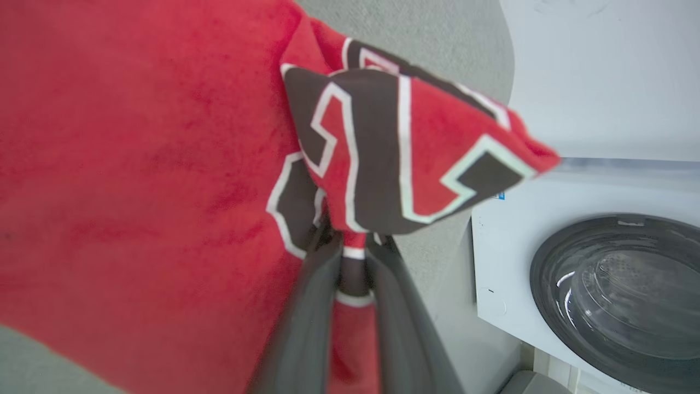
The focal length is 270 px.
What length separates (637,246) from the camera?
0.60 metres

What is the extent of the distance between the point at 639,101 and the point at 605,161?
0.763ft

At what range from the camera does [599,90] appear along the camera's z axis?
0.55 m

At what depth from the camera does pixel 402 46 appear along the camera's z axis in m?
0.20

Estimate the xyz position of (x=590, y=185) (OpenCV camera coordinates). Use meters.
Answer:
(0.625, -0.023, 0.672)

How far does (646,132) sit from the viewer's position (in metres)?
0.57

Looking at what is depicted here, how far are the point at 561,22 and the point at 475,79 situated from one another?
1.272 ft

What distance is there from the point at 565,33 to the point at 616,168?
41.8 cm

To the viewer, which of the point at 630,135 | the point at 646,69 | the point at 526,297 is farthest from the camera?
the point at 526,297

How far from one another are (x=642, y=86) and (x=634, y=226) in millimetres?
314

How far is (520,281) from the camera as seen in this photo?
0.85 m

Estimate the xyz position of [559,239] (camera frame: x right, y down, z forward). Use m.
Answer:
(0.592, 0.129, 0.737)

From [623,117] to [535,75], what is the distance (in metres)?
0.22

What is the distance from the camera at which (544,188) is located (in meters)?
0.73

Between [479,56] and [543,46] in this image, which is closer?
[479,56]

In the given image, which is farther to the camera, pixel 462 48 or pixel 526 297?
pixel 526 297

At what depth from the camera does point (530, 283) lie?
84.4 cm

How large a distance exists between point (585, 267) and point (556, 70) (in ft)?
1.74

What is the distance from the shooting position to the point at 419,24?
203 mm

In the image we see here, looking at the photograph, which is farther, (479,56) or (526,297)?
(526,297)

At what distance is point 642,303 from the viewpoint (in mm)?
615

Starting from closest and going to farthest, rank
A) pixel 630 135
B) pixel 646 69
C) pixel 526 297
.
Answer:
pixel 646 69
pixel 630 135
pixel 526 297

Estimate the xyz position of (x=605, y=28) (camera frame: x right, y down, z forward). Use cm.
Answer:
(44.6, -28.8, 44.1)
